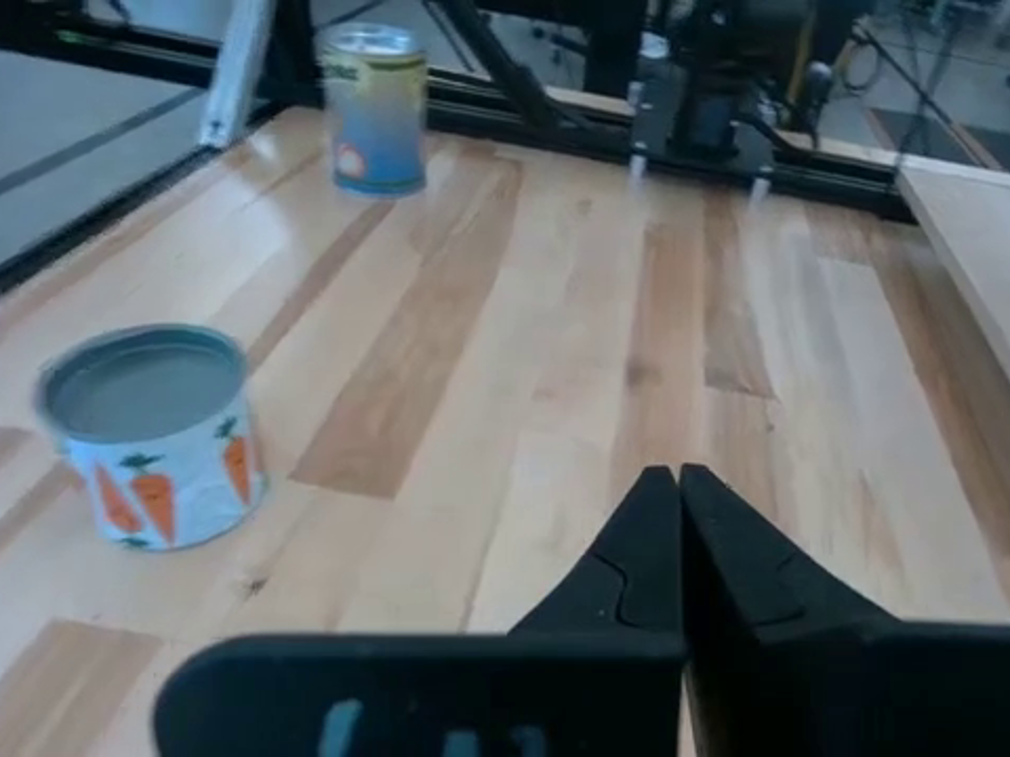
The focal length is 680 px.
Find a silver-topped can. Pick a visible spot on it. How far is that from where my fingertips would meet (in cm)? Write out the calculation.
Where the fingertips would meet: at (663, 498), depth ≈ 10.9 cm
Silver-topped can: at (373, 62), depth ≈ 44.1 cm
Forward = object depth - fingertip depth = 44.1 - 10.9 = 33.2 cm
Right of the fingertips ≈ -15.6 cm
Down from the fingertips ≈ -22.6 cm
Total distance = √(forward² + right² + down²) = √(33.2² + (-15.6)² + (-22.6)²) = 43.1 cm
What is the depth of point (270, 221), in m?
0.45
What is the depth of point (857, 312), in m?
0.47
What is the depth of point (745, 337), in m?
0.43
